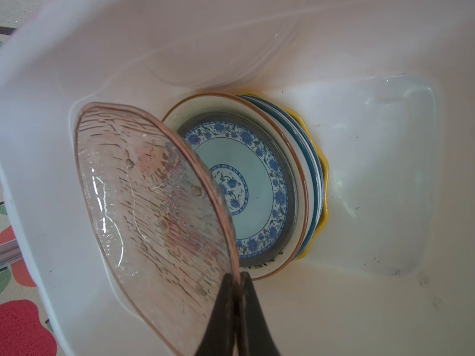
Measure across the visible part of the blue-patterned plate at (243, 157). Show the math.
Actual size ≈ 13.5 cm
Edges: (216, 112), (281, 249)
Apparent size = √((281 − 216)² + (249 − 112)²) = 152 px
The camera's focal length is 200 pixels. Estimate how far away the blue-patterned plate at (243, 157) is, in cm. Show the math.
Distance = focal length × actual size ÷ apparent size = 200 × 13.5 ÷ 152 = 17.8 cm
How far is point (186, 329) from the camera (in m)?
0.131
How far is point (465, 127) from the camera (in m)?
0.153
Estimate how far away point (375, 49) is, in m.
0.167
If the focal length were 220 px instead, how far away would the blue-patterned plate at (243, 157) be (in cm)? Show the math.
Distance = focal length × actual size ÷ apparent size = 220 × 13.5 ÷ 152 = 19.5 cm
